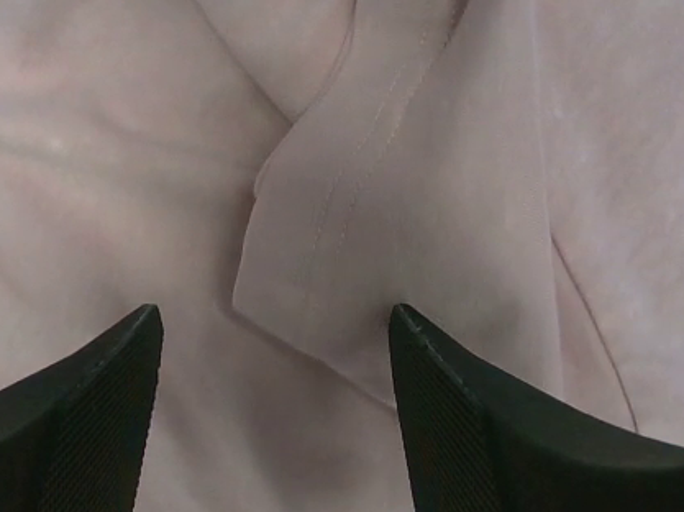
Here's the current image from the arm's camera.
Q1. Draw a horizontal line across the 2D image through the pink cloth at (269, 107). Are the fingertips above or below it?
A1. below

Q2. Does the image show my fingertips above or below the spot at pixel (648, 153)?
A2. below

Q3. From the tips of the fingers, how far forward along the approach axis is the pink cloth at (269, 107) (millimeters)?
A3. 63

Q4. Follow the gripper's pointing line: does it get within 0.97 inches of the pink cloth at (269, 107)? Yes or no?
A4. yes

